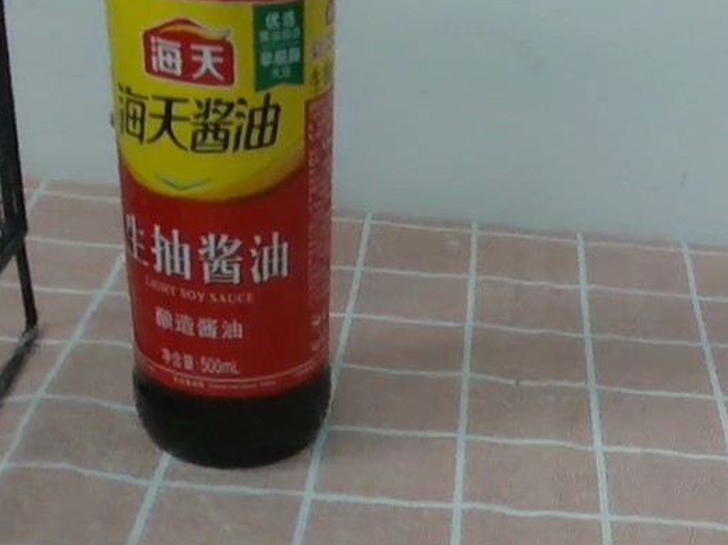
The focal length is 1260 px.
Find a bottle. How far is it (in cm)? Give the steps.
Location: (221, 205)
Edges: (122, 197), (331, 197)
Span in the image = 331 - 122 = 209 px
True span ≈ 5.9 cm
Depth = focal length × true span / span in the image = 1260 × 5.9 / 209 = 35.6 cm
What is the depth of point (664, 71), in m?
0.575
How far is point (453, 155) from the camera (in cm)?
60.2
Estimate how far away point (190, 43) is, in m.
0.315
